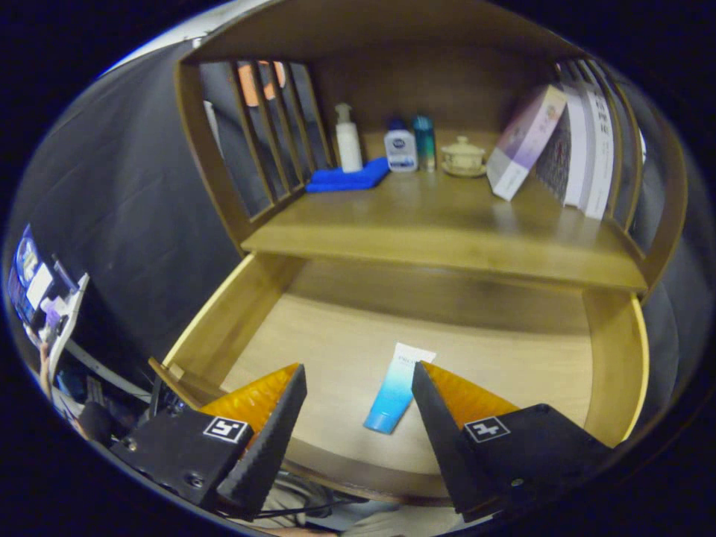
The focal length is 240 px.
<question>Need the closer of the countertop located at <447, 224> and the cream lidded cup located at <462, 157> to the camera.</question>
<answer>The countertop</answer>
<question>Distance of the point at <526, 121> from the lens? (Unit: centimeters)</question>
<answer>20.8 cm</answer>
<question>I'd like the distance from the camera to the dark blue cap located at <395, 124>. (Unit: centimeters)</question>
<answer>38.7 cm</answer>
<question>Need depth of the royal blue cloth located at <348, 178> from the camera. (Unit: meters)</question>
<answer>0.410 m</answer>
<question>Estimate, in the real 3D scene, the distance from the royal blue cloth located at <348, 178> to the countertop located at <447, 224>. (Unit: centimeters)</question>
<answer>22.9 cm</answer>
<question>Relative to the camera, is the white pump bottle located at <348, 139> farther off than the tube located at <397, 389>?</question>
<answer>Yep</answer>
